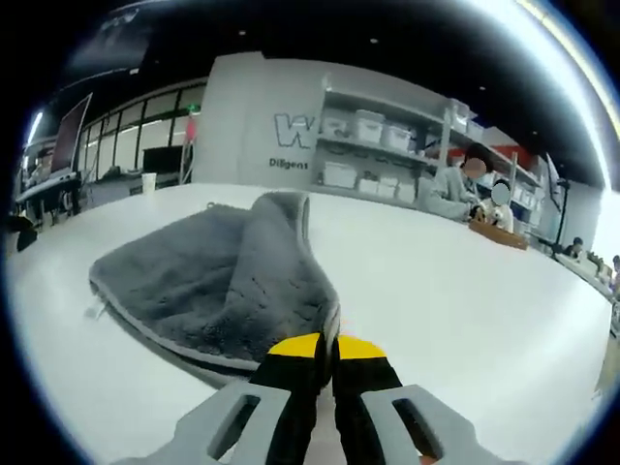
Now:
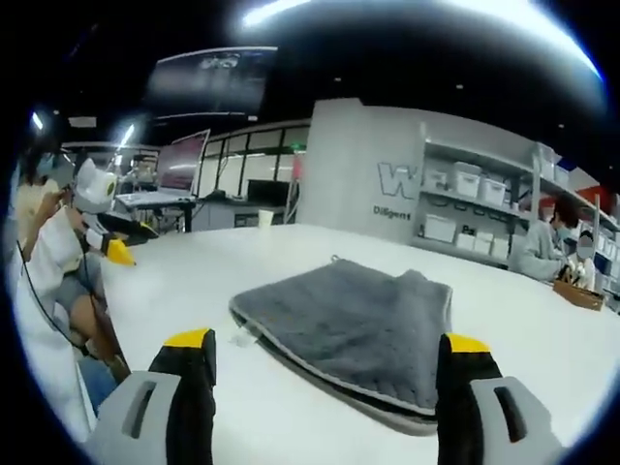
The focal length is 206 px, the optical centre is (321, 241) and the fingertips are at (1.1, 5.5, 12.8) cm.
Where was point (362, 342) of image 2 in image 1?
[214, 289]
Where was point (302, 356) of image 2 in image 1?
[140, 316]
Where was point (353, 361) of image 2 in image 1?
[197, 316]
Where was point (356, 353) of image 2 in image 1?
[205, 304]
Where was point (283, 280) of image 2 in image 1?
[144, 235]
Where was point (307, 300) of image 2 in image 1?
[162, 251]
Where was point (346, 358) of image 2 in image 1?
[189, 313]
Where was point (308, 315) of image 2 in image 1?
[158, 266]
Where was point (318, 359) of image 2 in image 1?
[157, 319]
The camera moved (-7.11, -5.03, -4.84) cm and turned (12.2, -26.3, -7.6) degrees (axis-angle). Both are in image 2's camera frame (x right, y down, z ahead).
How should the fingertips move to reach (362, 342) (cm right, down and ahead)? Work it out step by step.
In image 1: (214, 289)
Lens distortion: too large to triangulate
Estimated depth ≈ 22.1 cm
Right of the camera ≈ 4.9 cm
Down from the camera ≈ 12.0 cm
From the fingertips = (right, down, depth) - fingertips = (4.9, 12.0, 22.1) - (1.1, 5.5, 12.8) = (3.8, 6.5, 9.3) cm
Would the fingertips close on that exact spot? no
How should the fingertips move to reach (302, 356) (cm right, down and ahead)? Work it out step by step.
In image 1: (140, 316)
Lens distortion: too large to triangulate
Estimated depth ≈ 18.8 cm
Right of the camera ≈ -1.9 cm
Down from the camera ≈ 11.8 cm
From the fingertips = (right, down, depth) - fingertips = (-1.9, 11.8, 18.8) - (1.1, 5.5, 12.8) = (-3.0, 6.3, 6.0) cm
Would the fingertips close on that exact spot? no
